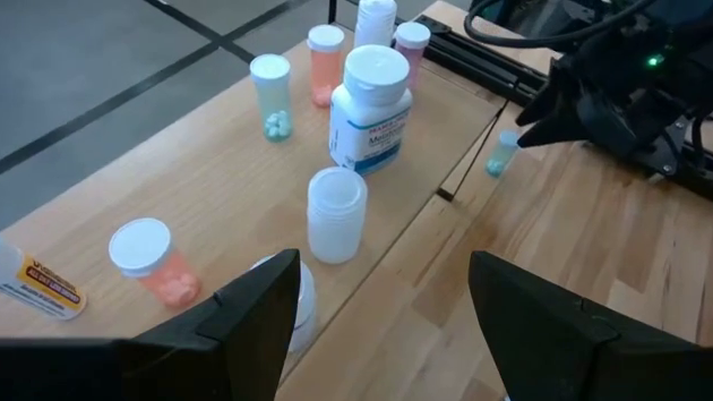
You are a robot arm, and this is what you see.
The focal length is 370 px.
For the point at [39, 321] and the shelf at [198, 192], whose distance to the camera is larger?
the shelf at [198, 192]

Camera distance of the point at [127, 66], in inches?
~69.4 in

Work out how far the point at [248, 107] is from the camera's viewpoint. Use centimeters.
~31.0 cm

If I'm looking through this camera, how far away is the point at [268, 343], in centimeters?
~7.8 cm

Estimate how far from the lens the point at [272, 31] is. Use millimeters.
~2010 mm

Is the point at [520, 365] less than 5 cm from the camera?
no

